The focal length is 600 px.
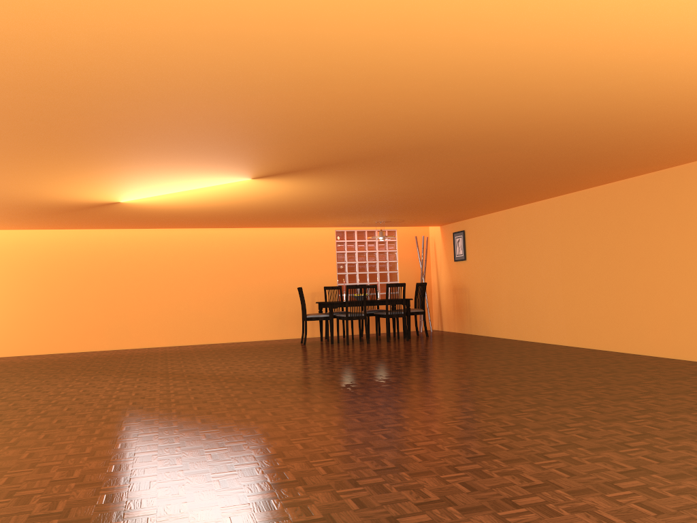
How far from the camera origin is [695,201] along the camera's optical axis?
5.17m

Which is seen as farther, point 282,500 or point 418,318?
point 418,318

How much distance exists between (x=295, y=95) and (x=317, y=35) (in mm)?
713

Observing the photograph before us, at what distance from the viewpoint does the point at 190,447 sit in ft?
9.70

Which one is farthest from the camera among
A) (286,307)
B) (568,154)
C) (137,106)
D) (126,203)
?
(286,307)

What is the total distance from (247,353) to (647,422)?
5.25 m

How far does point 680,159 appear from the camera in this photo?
5.06m

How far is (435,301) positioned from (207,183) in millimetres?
5728

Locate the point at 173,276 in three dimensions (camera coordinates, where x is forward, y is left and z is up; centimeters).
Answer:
(904, 261, -23)

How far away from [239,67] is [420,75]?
32.6 inches

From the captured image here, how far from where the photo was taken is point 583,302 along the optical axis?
6.58 meters

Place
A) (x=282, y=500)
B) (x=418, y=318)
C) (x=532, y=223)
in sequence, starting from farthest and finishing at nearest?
(x=418, y=318) > (x=532, y=223) > (x=282, y=500)

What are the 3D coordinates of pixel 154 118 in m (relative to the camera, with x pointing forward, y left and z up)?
(3.31, 1.06, 0.78)

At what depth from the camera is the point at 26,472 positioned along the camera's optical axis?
2620 mm

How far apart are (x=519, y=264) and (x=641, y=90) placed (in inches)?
186

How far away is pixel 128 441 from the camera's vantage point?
10.2 ft

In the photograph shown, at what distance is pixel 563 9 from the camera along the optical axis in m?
2.17

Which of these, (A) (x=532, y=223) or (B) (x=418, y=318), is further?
(B) (x=418, y=318)

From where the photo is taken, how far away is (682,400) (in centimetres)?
359

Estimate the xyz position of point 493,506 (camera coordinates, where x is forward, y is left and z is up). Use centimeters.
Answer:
(201, -48, -81)

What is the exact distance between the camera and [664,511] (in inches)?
75.2

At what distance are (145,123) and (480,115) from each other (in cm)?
191

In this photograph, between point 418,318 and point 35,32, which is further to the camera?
point 418,318
